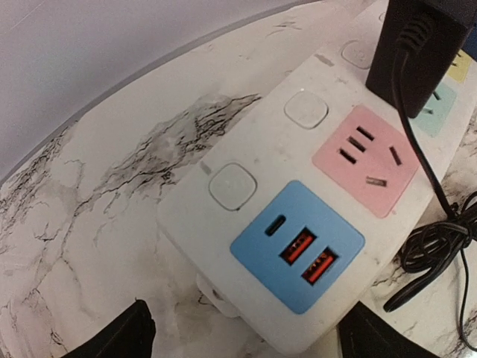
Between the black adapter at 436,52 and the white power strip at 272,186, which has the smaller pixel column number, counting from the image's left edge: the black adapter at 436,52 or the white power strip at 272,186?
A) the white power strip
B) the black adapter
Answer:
A
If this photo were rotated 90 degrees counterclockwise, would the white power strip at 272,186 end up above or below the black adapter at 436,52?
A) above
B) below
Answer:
B
